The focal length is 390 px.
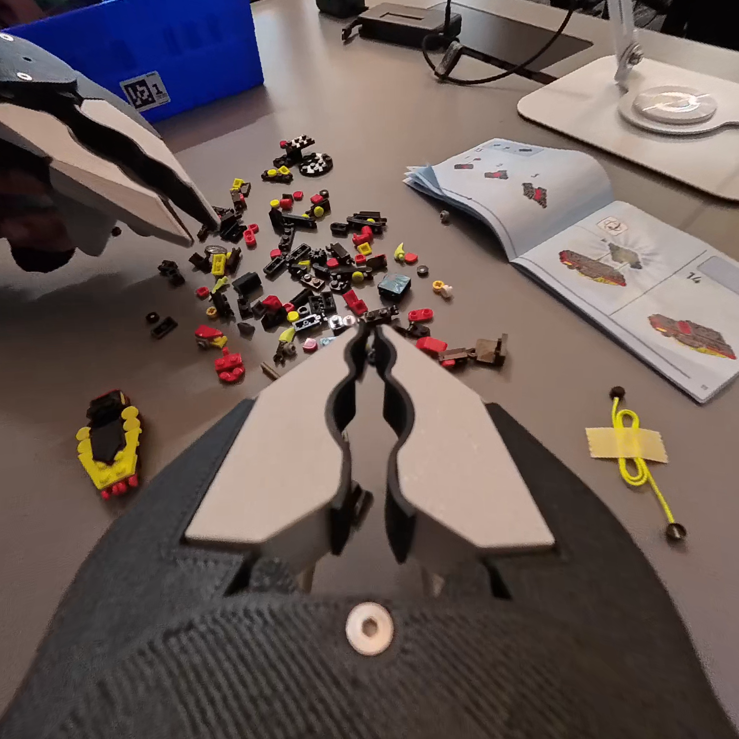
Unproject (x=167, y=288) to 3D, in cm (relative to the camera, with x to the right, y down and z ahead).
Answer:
(-14.9, -6.0, 28.4)

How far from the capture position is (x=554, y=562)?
62 mm

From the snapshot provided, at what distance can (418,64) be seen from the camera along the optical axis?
44.9cm

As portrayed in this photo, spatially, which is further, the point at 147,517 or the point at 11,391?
the point at 11,391

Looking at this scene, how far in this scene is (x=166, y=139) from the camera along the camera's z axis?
1.344 ft

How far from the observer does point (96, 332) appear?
10.49 inches

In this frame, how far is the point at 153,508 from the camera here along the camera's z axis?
0.07 meters

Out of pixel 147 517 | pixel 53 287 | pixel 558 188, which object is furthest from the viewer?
pixel 53 287

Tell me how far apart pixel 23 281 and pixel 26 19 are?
305 millimetres

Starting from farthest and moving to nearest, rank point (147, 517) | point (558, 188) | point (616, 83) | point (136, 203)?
point (616, 83)
point (558, 188)
point (136, 203)
point (147, 517)

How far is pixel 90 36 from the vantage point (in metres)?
0.35

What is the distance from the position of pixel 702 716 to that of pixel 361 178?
36.0 cm

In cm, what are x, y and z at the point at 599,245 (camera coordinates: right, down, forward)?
(15.5, -8.5, 25.8)

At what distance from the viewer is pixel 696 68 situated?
14.92 inches

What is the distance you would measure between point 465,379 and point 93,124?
0.814ft

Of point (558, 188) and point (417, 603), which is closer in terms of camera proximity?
point (417, 603)

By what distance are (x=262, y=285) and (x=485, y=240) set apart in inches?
6.49

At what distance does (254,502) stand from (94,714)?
0.105ft

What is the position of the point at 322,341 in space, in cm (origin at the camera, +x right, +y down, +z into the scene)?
(-2.9, -1.8, 23.9)

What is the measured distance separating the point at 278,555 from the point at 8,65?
0.28 metres

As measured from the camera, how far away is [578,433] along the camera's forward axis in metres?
0.20

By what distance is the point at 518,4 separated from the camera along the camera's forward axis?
522 millimetres
